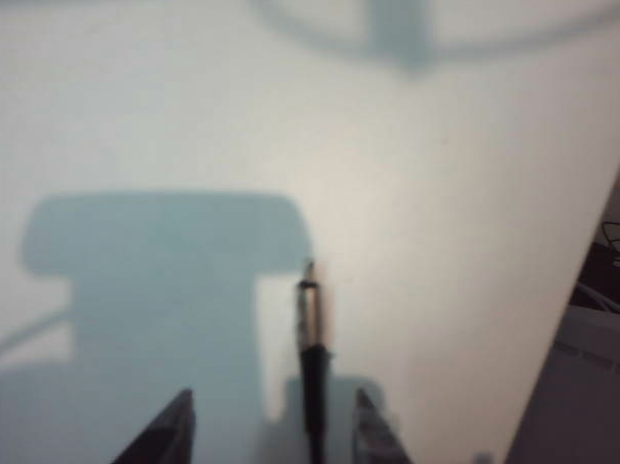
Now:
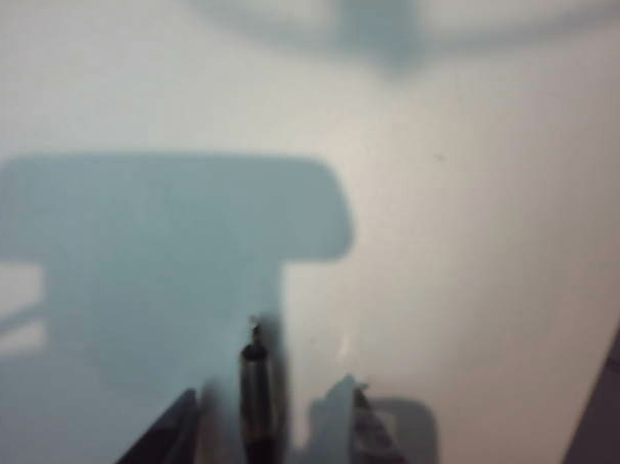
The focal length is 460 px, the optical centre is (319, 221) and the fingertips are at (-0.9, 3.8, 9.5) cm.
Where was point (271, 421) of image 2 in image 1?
[323, 333]
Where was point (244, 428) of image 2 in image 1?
[300, 340]
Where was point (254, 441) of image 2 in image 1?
[308, 348]
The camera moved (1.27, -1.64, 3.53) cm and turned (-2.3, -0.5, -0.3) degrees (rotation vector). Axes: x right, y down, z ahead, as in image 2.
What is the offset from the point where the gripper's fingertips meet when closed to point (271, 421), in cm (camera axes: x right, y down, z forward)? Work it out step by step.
Same point in image 1: (323, 333)
Lens distortion: small
Corrected for the turn = (323, 333) rotated by (2.3, 0.5, 0.3) degrees = (326, 314)
Shift in y = 314 − 421 = -107 px
Pixels from centre = 314 − 221 = 93 px
Depth = (focal length × move down − pixels from centre × move ahead) ÷ shift = (460 × (-1.64) − 93 × 3.53) ÷ (-107) = (-754.4 − 328.29) ÷ (-107) = -1082.69 ÷ (-107) = 10.1 cm
Right of the camera = (x − centre x) × depth ÷ focal length = (271 − 319) × 10.1 ÷ 460 = -1.1 cm
Down from the camera = (y − centre y) × depth ÷ focal length = (421 − 221) × 10.1 ÷ 460 = 4.4 cm
From the fingertips = (right, down, depth) − fingertips = (-1.1, 4.4, 10.1) − (-0.9, 3.8, 9.5) = (-0.2, 0.6, 0.6) cm
Between the fingers? yes
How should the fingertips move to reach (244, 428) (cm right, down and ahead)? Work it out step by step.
Same point in image 1: (300, 340)
Lens distortion: small
Corrected for the turn = (300, 340) rotated by (2.3, 0.5, 0.3) degrees = (304, 320)
Shift in y = 320 − 428 = -108 px
Pixels from centre = 320 − 221 = 99 px
Depth = (focal length × move down − pixels from centre × move ahead) ÷ shift = (460 × (-1.64) − 99 × 3.53) ÷ (-108) = (-754.4 − 349.47) ÷ (-108) = -1103.87 ÷ (-108) = 10.2 cm
Right of the camera = (x − centre x) × depth ÷ focal length = (244 − 319) × 10.2 ÷ 460 = -1.7 cm
Down from the camera = (y − centre y) × depth ÷ focal length = (428 − 221) × 10.2 ÷ 460 = 4.6 cm
From the fingertips = (right, down, depth) − fingertips = (-1.7, 4.6, 10.2) − (-0.9, 3.8, 9.5) = (-0.8, 0.8, 0.7) cm
Between the fingers? maybe
